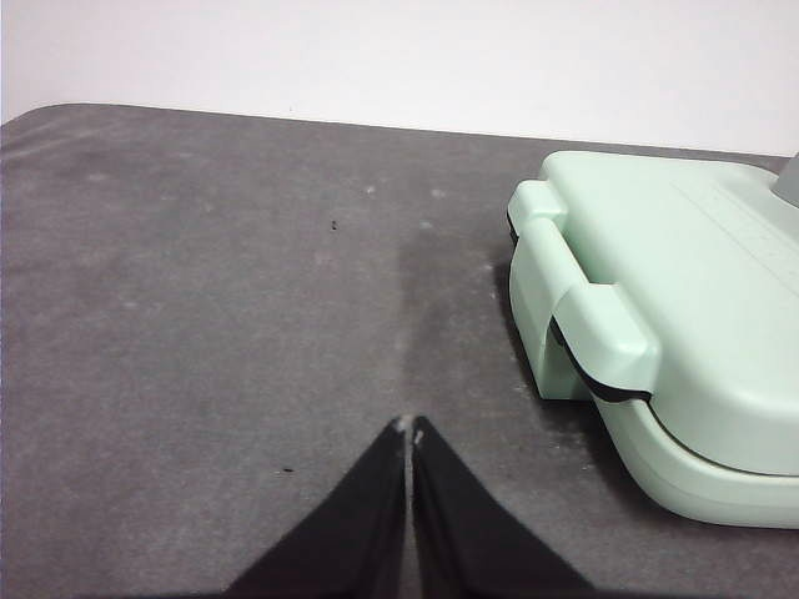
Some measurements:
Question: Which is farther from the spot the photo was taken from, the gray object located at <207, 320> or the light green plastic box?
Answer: the gray object

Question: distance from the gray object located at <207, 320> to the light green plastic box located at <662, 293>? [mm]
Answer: 246mm

